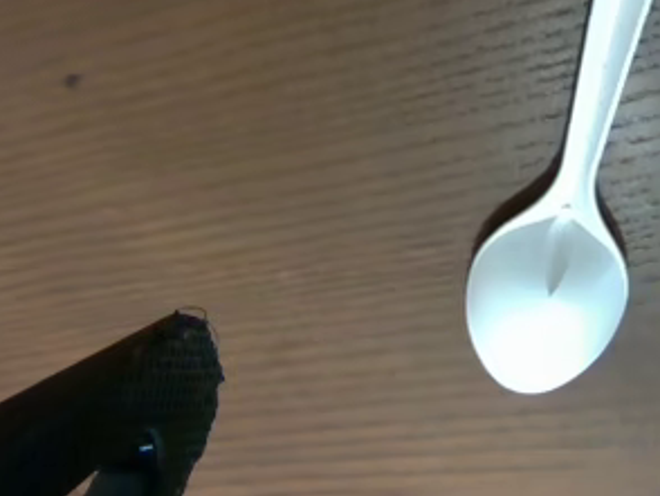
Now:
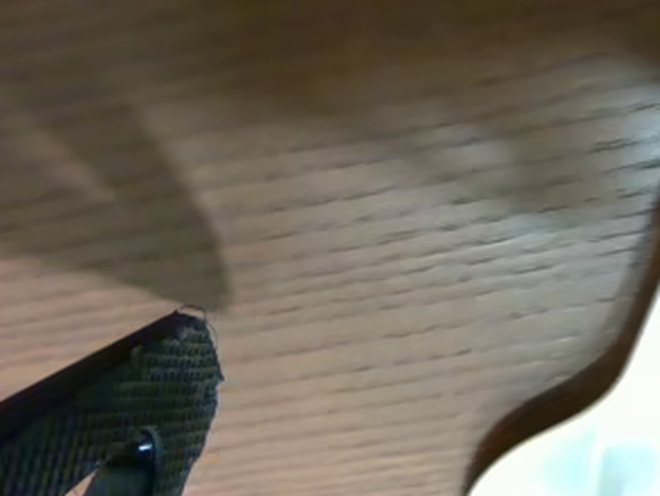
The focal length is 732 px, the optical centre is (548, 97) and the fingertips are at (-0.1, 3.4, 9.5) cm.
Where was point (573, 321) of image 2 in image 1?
[526, 134]
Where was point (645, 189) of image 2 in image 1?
[559, 30]
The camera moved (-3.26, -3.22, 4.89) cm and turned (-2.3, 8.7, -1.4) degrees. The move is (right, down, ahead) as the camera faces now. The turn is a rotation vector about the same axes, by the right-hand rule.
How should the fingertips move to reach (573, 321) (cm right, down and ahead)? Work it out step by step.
Same point in image 1: (526, 134)
Lens distortion: small
Corrected for the turn = (526, 134) rotated by (2.3, -8.7, 1.4) degrees = (413, 103)
Shift in y = 103 − 321 = -218 px
Pixels from centre = 103 − 97 = 6 px
Depth = (focal length × move down − pixels from centre × move ahead) ÷ shift = (732 × (-3.22) − 6 × 4.89) ÷ (-218) = (-2357.04 − 29.34) ÷ (-218) = -2386.38 ÷ (-218) = 10.9 cm
Right of the camera = (x − centre x) × depth ÷ focal length = (573 − 548) × 10.9 ÷ 732 = 0.4 cm
Down from the camera = (y − centre y) × depth ÷ focal length = (321 − 97) × 10.9 ÷ 732 = 3.3 cm
From the fingertips = (right, down, depth) − fingertips = (0.4, 3.3, 10.9) − (-0.1, 3.4, 9.5) = (0.5, -0.1, 1.4) cm
Between the fingers? maybe
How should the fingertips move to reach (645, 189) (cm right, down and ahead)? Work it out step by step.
Same point in image 1: (559, 30)
Lens distortion: small
Corrected for the turn = (559, 30) rotated by (2.3, -8.7, 1.4) degrees = (449, -2)
Shift in x = 449 − 645 = -196 px
Pixels from centre = 449 − 548 = -99 px
Depth = (focal length × move right − pixels from centre × move ahead) ÷ shift = (732 × (-3.26) − (-99) × 4.89) ÷ (-196) = (-2386.32 − (-484.11)) ÷ (-196) = -1902.21 ÷ (-196) = 9.7 cm
Right of the camera = (x − centre x) × depth ÷ focal length = (645 − 548) × 9.7 ÷ 732 = 1.3 cm
Down from the camera = (y − centre y) × depth ÷ focal length = (189 − 97) × 9.7 ÷ 732 = 1.2 cm
From the fingertips = (right, down, depth) − fingertips = (1.3, 1.2, 9.7) − (-0.1, 3.4, 9.5) = (1.4, -2.2, 0.2) cm
Between the fingers? no
